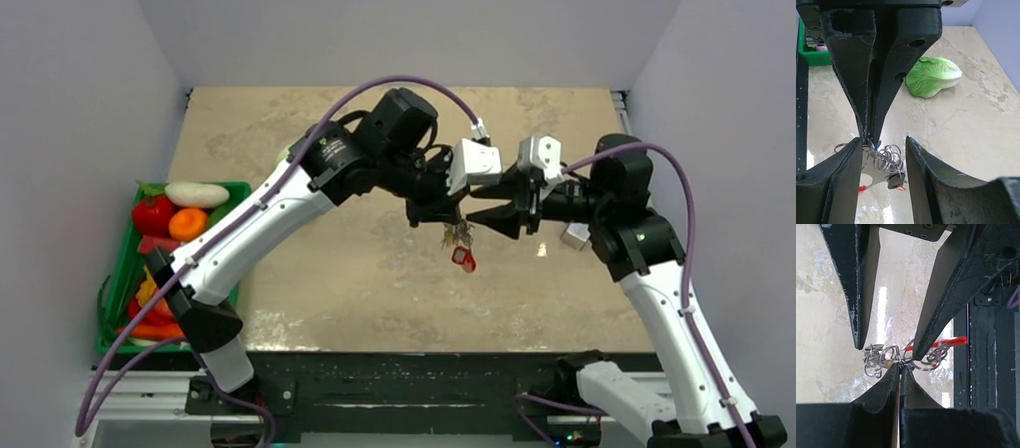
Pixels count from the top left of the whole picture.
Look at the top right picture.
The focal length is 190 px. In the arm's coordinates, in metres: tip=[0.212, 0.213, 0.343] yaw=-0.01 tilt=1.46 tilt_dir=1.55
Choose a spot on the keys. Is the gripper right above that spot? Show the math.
Keys: pixel (877, 177)
Spot straight below the gripper: (877, 164)
Error right in the picture ≈ 0.004 m
Error up in the picture ≈ -0.002 m
Picture right, in the arm's axes = (cos(yaw), sin(yaw)) = (cos(-0.01), sin(-0.01)) = (1.000, -0.010)
Picture up, in the arm's axes = (-sin(yaw), cos(yaw)) = (0.010, 1.000)
Move = error right * picture right + error up * picture up = 0.004 * (1.000, -0.010) + (-0.002) * (0.010, 1.000) = (0.004, -0.002) m
Target = tip + move = (0.212, 0.213) + (0.004, -0.002) = (0.216, 0.211) m
Length of the move = sqrt(0.004^2 + (-0.002)^2) = 0.004 m
Lined up (within 0.02 m)? 0.004 < 0.02, so yes
